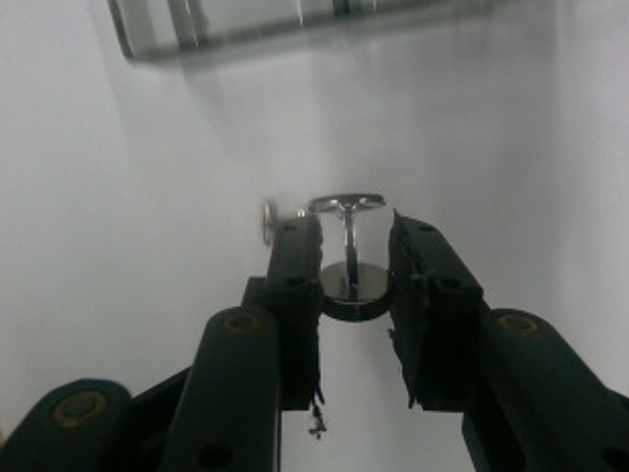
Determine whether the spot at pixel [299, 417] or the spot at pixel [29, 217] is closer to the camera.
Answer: The spot at pixel [29, 217]
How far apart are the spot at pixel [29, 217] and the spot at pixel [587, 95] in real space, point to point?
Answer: 21.6 cm
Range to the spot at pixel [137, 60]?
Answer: 15.4 cm
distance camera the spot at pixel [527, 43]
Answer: 16.0 cm
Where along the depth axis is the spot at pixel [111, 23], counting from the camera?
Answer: 15.0 cm
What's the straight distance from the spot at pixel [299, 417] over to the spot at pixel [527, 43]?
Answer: 17.6 cm
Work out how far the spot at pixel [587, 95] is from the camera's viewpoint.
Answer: 16.6 cm
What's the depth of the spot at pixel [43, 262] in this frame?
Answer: 17.2 cm
